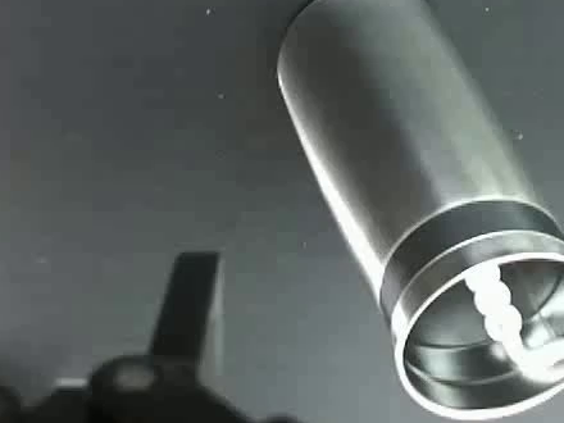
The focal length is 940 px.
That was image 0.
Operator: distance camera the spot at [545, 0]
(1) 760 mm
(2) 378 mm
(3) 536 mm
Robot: 3
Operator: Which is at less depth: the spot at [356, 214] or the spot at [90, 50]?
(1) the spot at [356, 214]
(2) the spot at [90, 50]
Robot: 1
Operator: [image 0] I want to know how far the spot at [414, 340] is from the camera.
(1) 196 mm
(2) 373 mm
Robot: 2
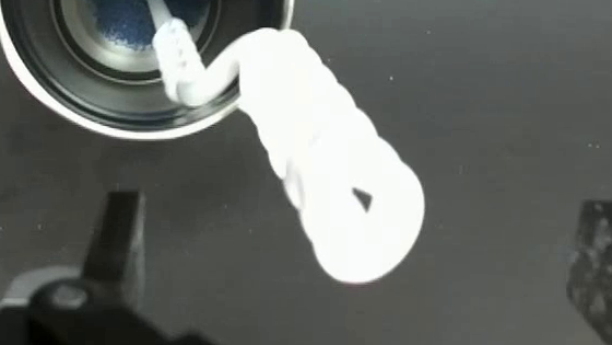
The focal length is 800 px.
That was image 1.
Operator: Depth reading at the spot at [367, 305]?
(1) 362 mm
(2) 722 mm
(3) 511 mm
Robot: 3
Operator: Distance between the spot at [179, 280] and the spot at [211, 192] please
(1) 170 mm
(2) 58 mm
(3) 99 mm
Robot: 2
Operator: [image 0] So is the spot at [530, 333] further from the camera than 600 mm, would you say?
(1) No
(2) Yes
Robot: 1
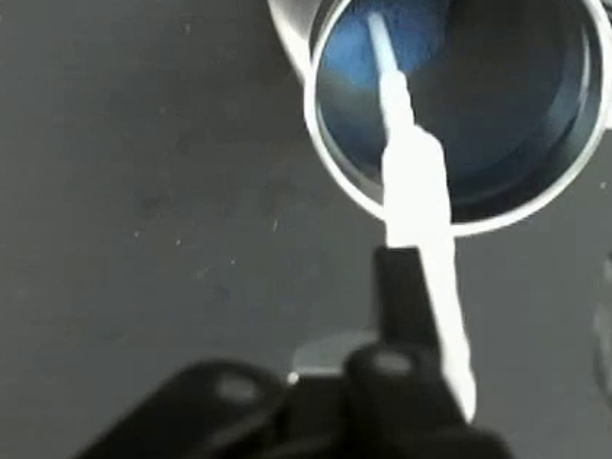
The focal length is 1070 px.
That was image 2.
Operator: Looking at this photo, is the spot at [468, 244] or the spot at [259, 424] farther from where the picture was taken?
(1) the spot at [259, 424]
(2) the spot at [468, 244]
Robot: 2
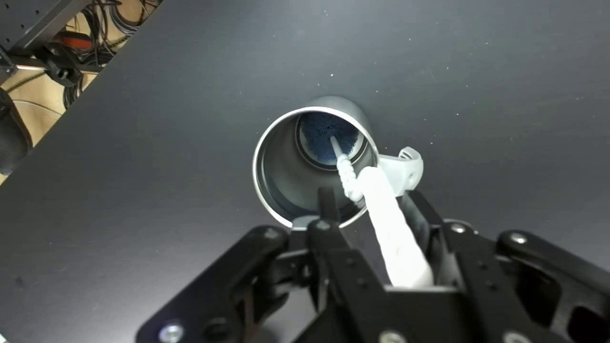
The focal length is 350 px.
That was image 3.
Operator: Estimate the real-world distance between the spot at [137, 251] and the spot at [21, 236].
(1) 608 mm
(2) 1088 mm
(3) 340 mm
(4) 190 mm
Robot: 4
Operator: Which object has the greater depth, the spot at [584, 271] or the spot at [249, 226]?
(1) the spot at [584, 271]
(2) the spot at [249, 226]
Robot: 2
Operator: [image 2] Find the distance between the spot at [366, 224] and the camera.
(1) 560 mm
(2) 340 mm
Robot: 1
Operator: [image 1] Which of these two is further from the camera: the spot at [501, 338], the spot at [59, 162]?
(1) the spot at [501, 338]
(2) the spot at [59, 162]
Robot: 1
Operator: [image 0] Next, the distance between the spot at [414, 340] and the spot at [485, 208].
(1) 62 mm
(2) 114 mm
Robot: 1
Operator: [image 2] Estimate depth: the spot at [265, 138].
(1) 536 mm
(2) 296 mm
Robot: 1
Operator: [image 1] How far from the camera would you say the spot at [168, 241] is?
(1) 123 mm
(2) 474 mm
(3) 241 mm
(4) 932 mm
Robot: 2
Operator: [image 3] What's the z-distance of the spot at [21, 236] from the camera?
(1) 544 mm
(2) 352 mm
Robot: 1
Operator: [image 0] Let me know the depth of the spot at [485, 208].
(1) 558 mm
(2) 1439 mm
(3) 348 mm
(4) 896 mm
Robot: 3
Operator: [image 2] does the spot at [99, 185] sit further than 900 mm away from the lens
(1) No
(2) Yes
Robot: 1
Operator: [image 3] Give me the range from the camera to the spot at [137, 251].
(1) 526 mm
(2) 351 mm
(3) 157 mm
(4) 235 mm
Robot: 1
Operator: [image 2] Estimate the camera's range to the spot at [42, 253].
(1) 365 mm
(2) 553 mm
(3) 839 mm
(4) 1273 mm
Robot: 2
